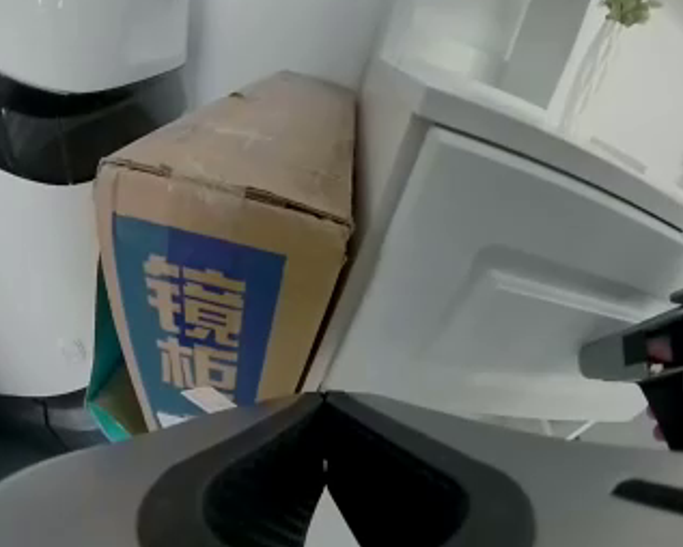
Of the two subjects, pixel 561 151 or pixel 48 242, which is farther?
pixel 48 242

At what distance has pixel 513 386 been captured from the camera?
0.876 feet

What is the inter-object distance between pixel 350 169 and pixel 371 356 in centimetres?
14.0

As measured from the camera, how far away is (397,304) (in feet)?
0.691

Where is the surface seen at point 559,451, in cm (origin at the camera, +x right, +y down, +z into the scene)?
(5.4, 4.5, 6.9)

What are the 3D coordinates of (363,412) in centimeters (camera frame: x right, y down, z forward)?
(0.7, 4.2, 9.6)

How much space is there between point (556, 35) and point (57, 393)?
0.992 m

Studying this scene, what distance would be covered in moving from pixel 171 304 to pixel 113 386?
11.94 inches

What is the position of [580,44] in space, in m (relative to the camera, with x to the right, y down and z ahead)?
(0.380, -0.344, 0.372)

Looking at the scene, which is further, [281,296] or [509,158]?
[281,296]

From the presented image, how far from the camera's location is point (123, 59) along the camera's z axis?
284 mm

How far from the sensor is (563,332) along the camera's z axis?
223 millimetres

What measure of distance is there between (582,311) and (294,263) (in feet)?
0.675

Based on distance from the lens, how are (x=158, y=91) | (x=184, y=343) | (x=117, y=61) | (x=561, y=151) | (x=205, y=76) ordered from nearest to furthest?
(x=561, y=151), (x=184, y=343), (x=117, y=61), (x=158, y=91), (x=205, y=76)

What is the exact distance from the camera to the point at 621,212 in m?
0.160

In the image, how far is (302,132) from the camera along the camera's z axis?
0.868 feet

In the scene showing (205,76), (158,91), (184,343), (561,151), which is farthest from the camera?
(205,76)

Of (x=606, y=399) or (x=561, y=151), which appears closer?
(x=561, y=151)

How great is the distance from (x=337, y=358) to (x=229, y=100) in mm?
276

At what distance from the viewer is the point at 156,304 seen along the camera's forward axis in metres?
0.201

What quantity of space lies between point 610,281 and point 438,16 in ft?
2.119

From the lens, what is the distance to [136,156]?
156 mm

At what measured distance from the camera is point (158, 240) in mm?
168
